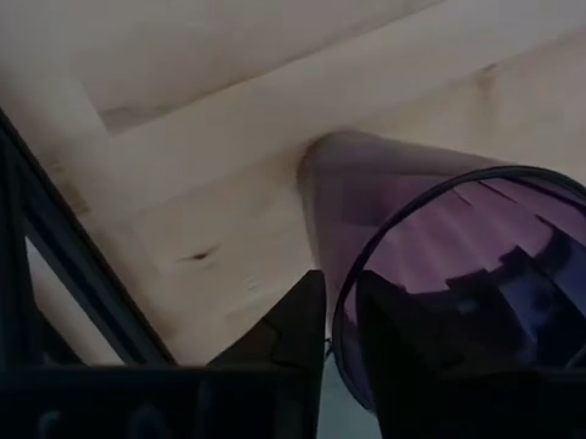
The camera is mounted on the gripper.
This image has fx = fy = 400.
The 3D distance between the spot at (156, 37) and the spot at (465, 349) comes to 22 cm.
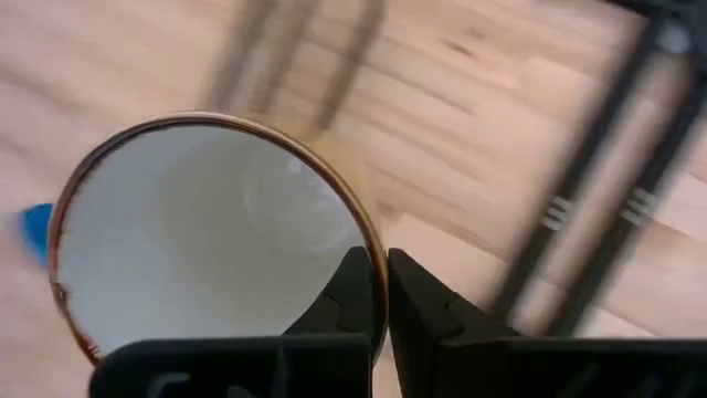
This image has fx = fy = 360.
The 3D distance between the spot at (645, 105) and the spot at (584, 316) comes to 20 cm.
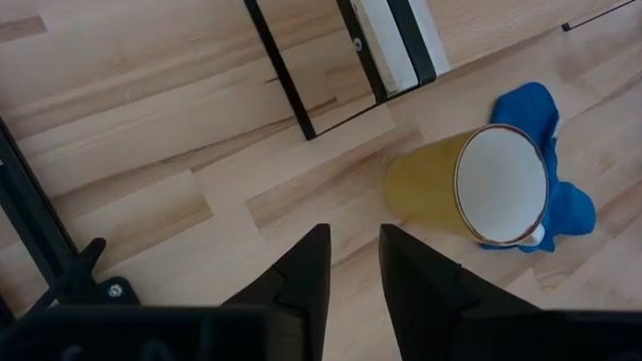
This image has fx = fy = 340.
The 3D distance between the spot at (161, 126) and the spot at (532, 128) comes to 43 cm.
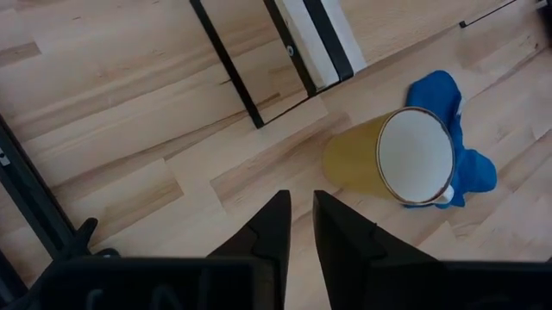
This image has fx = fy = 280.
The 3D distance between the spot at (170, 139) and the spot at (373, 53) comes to 22 cm.
